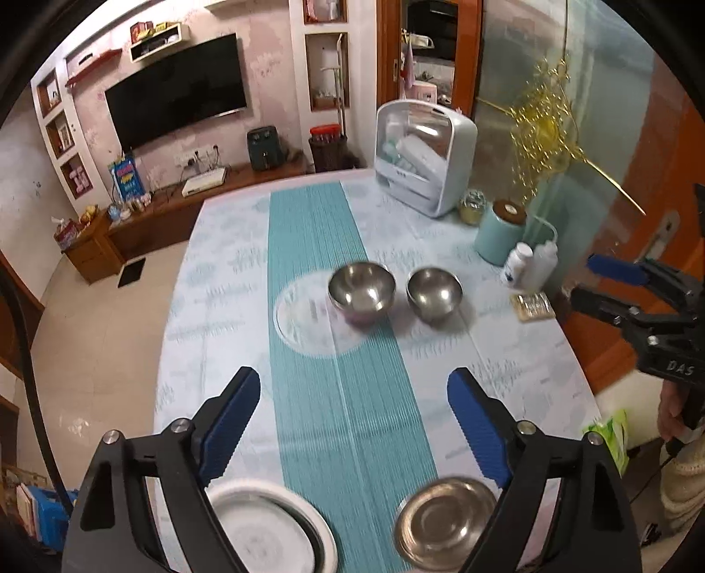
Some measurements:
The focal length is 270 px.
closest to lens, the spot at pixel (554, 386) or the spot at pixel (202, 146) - the spot at pixel (554, 386)
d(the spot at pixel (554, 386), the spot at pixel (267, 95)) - 2193 mm
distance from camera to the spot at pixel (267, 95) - 1477 mm
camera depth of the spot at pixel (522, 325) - 489 mm
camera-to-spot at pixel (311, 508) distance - 295 mm
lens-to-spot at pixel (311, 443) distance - 373 mm
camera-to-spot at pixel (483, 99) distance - 559 mm
